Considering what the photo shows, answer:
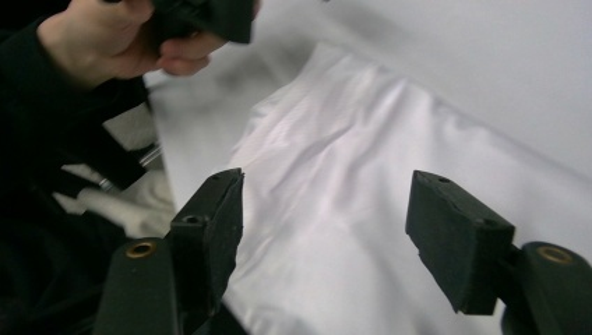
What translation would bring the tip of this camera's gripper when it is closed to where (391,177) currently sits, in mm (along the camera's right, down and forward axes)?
(48, 0, 67)

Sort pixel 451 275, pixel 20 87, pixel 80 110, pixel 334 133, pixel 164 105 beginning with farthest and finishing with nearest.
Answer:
pixel 164 105 > pixel 80 110 > pixel 20 87 > pixel 334 133 > pixel 451 275

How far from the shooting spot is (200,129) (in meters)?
0.277

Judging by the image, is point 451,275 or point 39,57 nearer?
point 451,275

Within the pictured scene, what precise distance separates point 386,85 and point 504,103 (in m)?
0.067

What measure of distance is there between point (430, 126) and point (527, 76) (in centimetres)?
6.1

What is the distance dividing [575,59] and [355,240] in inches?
6.17

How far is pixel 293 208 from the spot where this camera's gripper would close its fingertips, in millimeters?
89

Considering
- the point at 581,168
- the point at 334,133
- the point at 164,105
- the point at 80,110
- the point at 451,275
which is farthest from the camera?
the point at 164,105

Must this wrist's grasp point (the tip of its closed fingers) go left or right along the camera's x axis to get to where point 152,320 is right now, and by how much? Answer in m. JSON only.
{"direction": "left", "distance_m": 0.032}

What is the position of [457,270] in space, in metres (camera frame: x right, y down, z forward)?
(0.038, 0.024, 0.072)

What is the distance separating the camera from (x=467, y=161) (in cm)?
16.4

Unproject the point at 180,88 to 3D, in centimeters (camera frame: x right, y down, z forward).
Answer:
(-12.2, -8.4, 32.1)

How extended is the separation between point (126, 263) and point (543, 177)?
0.581ft

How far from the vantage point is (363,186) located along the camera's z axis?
18.5 centimetres

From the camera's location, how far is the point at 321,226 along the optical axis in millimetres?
184

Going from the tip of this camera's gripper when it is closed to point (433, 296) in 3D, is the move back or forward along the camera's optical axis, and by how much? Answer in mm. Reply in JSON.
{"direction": "forward", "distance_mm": 31}

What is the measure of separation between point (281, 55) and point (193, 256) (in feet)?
0.788

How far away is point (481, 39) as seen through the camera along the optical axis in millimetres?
196

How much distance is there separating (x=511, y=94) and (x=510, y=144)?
34 millimetres

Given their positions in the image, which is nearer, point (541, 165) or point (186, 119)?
point (541, 165)

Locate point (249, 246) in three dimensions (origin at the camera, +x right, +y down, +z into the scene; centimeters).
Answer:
(-3.0, 5.2, 19.9)

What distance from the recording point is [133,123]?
1.524m

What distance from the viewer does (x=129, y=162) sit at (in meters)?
0.506

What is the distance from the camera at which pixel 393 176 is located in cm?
17.9

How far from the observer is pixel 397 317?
0.479ft

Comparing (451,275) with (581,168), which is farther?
(581,168)
